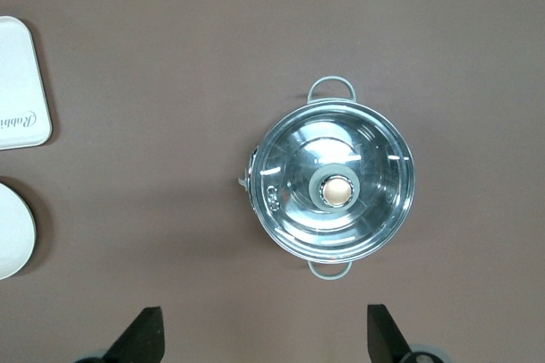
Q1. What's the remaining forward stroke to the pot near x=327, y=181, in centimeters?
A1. 30.7 centimeters.

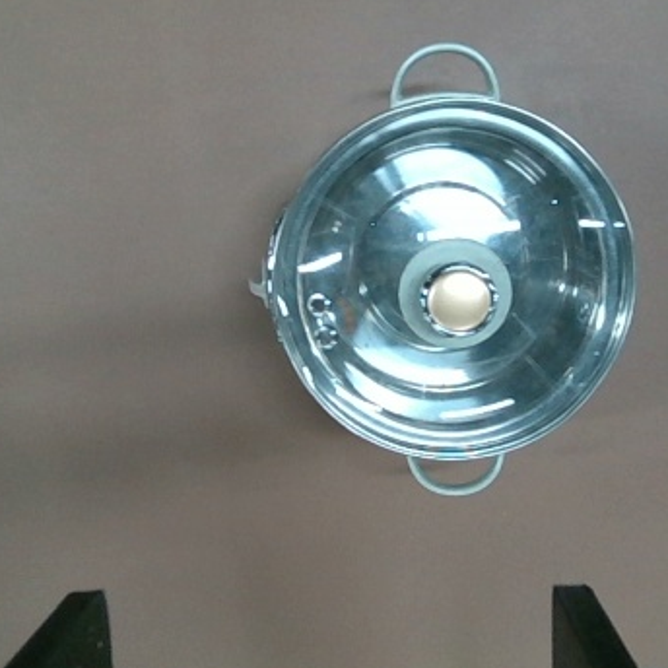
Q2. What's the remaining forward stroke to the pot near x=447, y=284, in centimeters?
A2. 29.8 centimeters.

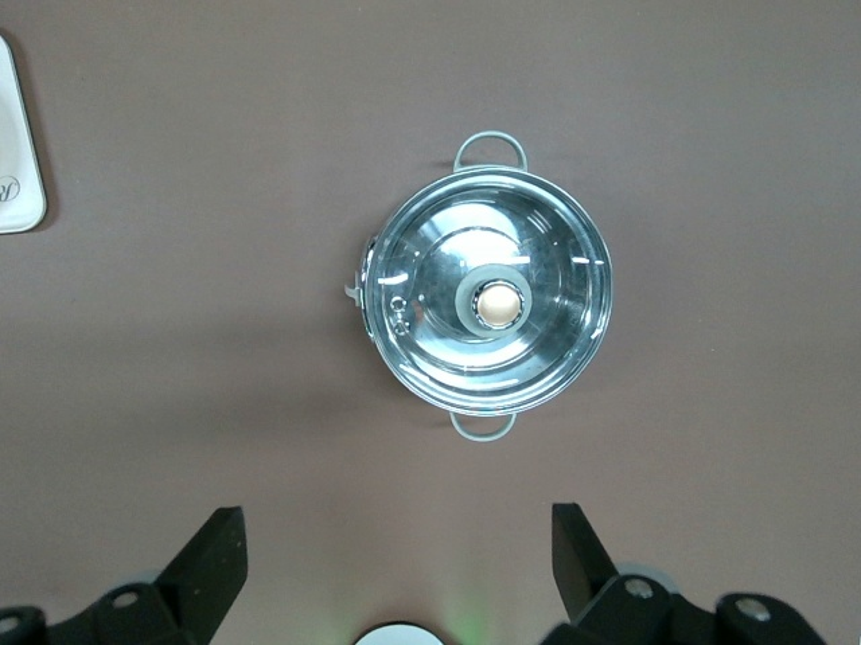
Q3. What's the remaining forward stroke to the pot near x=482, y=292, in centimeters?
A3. 30.6 centimeters.

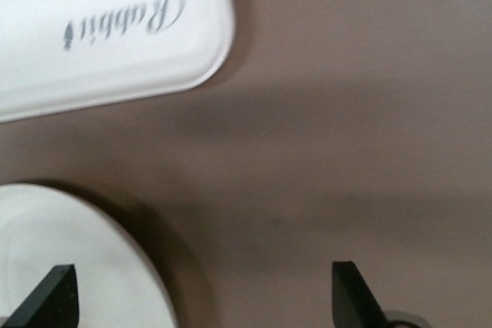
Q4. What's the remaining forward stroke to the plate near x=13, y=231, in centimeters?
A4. 12.4 centimeters.

